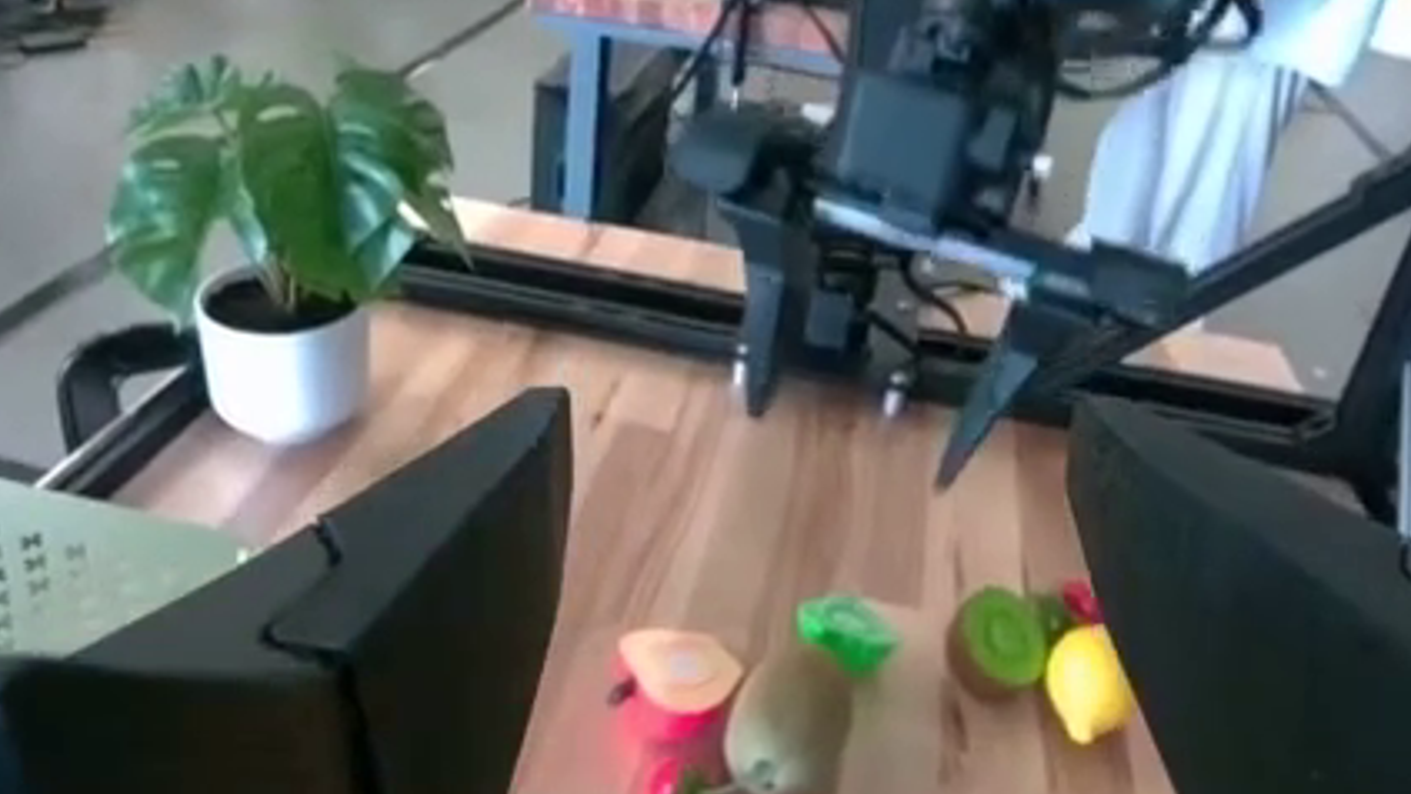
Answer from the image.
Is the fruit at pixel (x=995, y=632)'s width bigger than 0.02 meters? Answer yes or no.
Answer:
yes
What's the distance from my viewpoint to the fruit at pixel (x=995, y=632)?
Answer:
~0.527 meters
